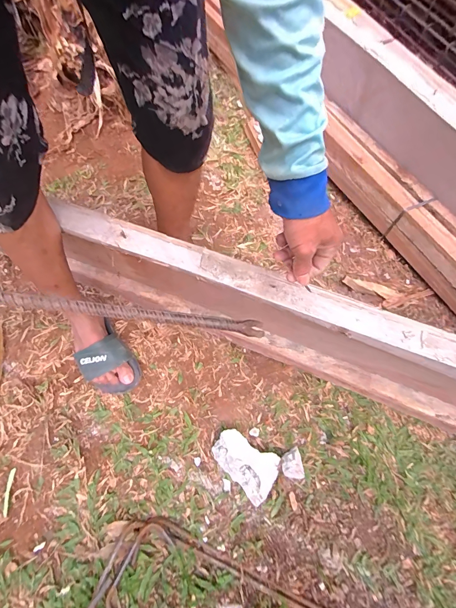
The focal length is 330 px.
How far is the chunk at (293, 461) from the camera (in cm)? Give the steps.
Edges: (292, 448), (300, 480)
Actual size ≈ 7.2 cm
Size in pixels = sqrt((300 - 292)^2 + (480 - 448)^2) = 33 px
Depth = focal length * actual size / size in pixels = 330 * 7.2 / 33 = 72.0 cm
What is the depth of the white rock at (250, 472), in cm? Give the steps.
Edges: (212, 447), (273, 484)
Actual size ≈ 15.1 cm
Size in pixels = sqrt((273 - 212)^2 + (484 - 447)^2) = 71 px
Depth = focal length * actual size / size in pixels = 330 * 15.1 / 71 = 70.2 cm
